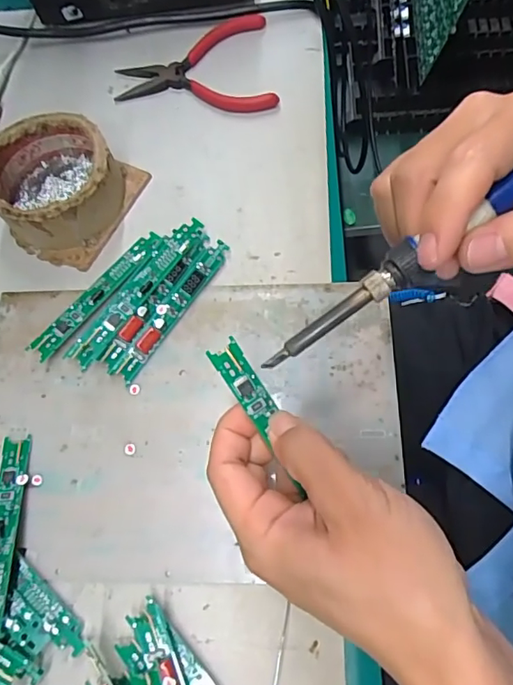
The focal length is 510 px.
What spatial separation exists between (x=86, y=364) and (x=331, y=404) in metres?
0.152

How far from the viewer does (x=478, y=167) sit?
0.194 metres

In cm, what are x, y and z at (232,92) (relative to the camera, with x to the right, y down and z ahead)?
(-1.8, -18.5, 36.7)

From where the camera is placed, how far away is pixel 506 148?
0.645ft

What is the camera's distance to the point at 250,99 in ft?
1.199

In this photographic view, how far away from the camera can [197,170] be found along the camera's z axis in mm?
363

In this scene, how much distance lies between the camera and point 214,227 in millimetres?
342

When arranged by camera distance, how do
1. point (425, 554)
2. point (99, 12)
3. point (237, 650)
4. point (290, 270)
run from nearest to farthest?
1. point (425, 554)
2. point (237, 650)
3. point (290, 270)
4. point (99, 12)

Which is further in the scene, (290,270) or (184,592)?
(290,270)

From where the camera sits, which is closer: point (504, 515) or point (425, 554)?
point (425, 554)

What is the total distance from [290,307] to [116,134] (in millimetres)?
190

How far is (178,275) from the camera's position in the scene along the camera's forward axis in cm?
32.6

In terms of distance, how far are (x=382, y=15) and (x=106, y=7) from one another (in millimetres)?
443

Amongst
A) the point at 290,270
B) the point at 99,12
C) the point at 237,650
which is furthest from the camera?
the point at 99,12

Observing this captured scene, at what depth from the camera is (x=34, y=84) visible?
39.8 cm

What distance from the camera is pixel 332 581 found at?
0.638 feet

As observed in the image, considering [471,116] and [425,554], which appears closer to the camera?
[425,554]

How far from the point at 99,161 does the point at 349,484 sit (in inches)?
9.63

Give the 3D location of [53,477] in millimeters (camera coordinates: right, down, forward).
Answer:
(-117, 78, 297)

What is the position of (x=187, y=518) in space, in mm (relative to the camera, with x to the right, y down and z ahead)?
(-38, 96, 281)

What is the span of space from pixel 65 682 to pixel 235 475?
0.145 metres

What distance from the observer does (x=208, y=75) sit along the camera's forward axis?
1.235ft

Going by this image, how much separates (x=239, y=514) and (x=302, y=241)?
183mm
